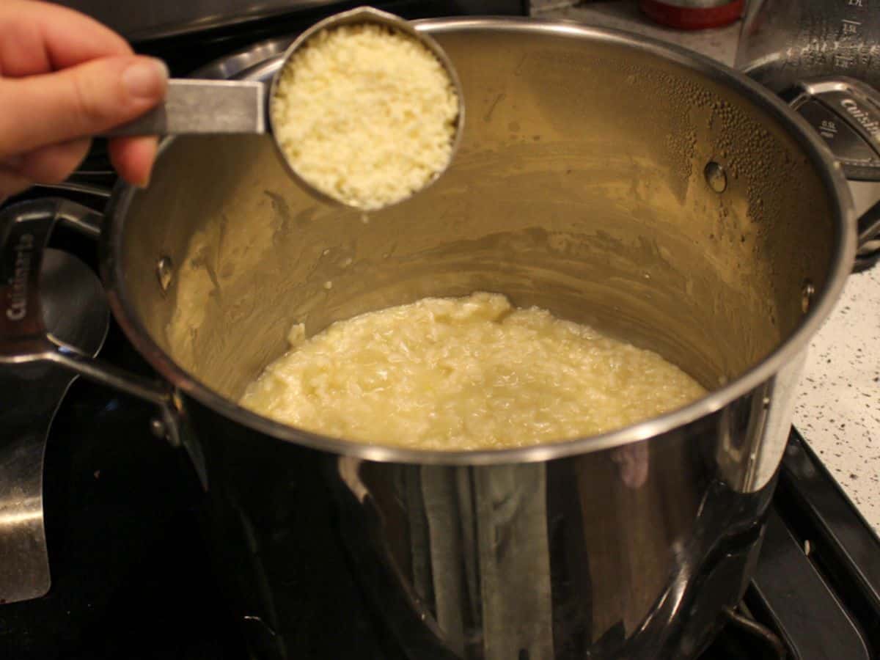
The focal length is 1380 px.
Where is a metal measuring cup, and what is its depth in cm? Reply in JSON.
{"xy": [257, 100], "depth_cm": 45.0}
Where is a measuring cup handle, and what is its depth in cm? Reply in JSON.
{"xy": [202, 110], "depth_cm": 44.5}
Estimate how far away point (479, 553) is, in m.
0.424
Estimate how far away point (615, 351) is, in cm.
64.8
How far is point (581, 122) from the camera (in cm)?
59.8
